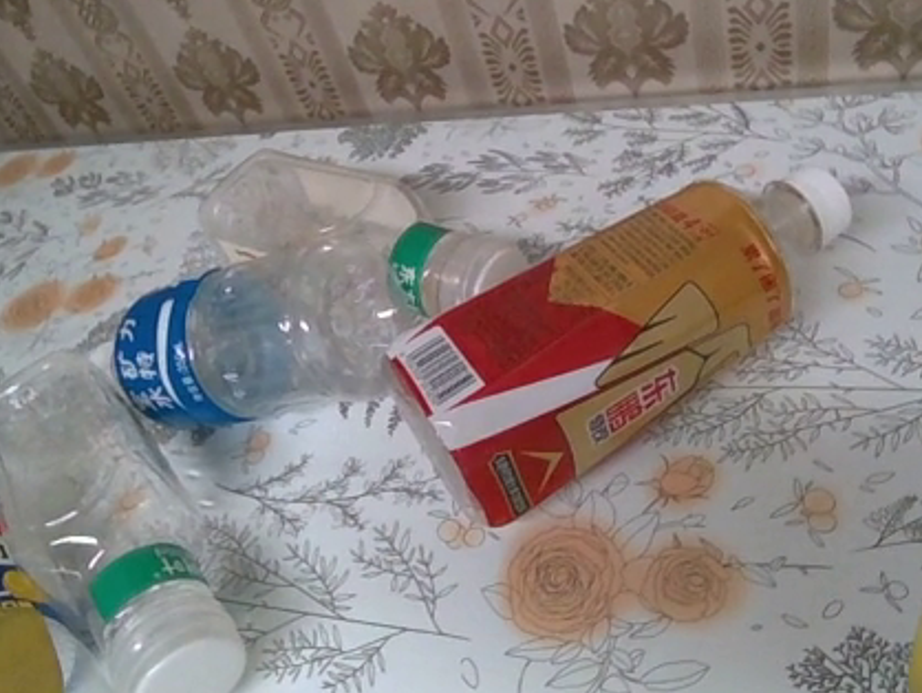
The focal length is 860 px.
How far should the end effector advance along its axis to be level with the red-labelled bottle?
(1) 7.2 inches
(2) 14.4 inches
(3) 10.2 inches
(4) 5.1 inches
-> (1)
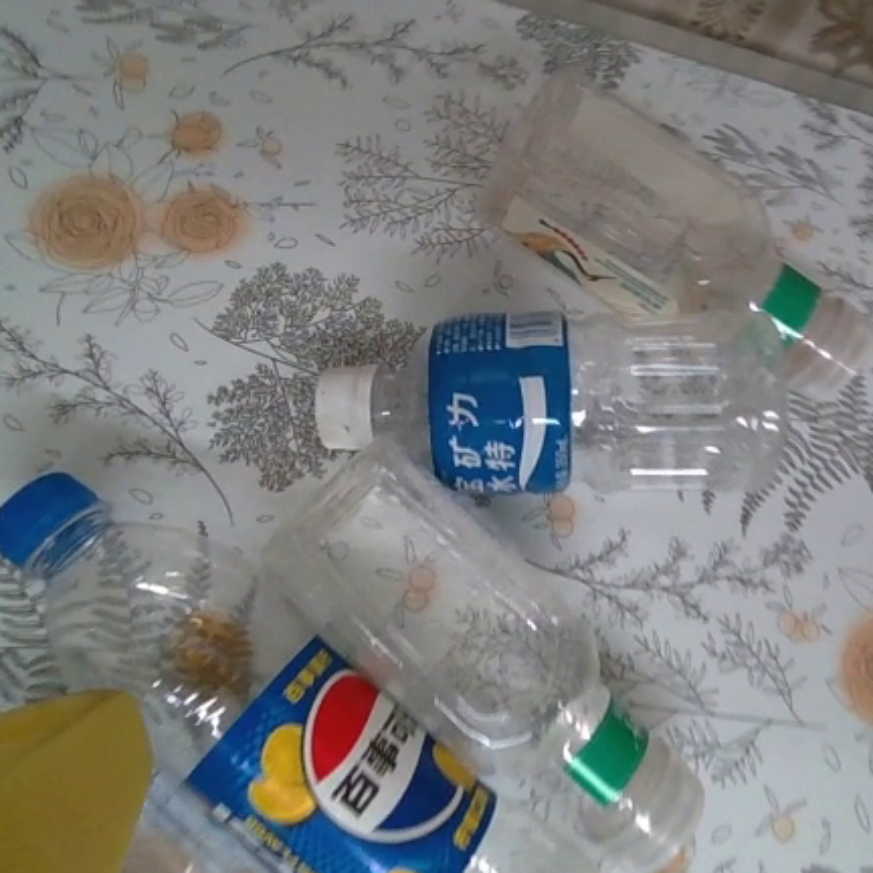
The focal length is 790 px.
How far should the end effector advance along its axis to be level with the Pepsi bottle at [344, 787]?
(1) 1.5 inches
(2) 3.3 inches
-> (2)
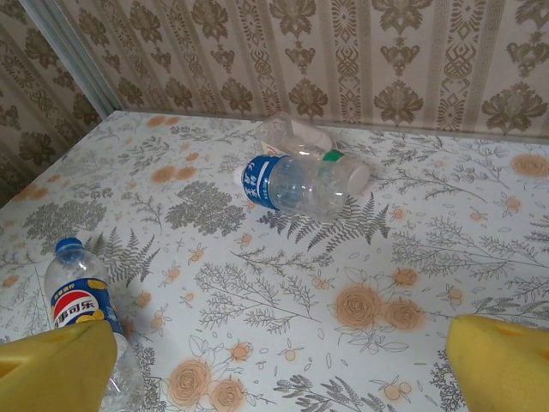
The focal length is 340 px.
How far should the end effector advance along its axis to be level with the blue-labelled bottle at [304, 182]?
(1) 10.5 inches
(2) 21.3 inches
-> (1)
